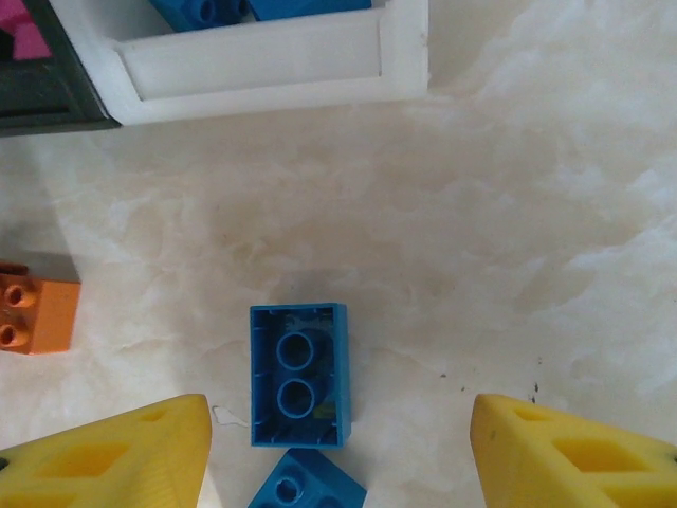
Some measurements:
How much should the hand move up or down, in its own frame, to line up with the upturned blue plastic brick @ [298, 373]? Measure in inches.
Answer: The up/down move of the end effector in its own frame that lines it up with the upturned blue plastic brick @ [298, 373] is 1.1 in down.
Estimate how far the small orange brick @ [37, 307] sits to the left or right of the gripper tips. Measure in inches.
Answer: Estimate: 4.9 in left.
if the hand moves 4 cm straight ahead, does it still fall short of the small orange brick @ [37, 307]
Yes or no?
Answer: yes
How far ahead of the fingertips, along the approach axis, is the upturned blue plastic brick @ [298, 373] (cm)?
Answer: 4.5 cm ahead.
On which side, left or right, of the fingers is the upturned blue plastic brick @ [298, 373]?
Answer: It's left for the upturned blue plastic brick @ [298, 373].
